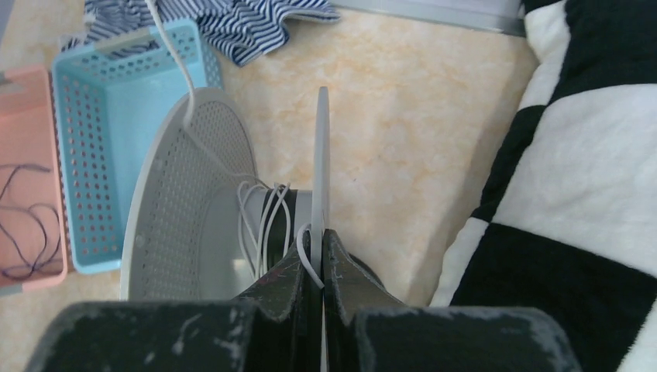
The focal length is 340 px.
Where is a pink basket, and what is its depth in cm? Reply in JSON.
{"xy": [28, 142], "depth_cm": 52.9}
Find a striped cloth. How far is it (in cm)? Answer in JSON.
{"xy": [240, 23], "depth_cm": 48.6}
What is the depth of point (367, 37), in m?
0.483
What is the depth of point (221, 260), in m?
0.168
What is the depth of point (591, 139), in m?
0.290
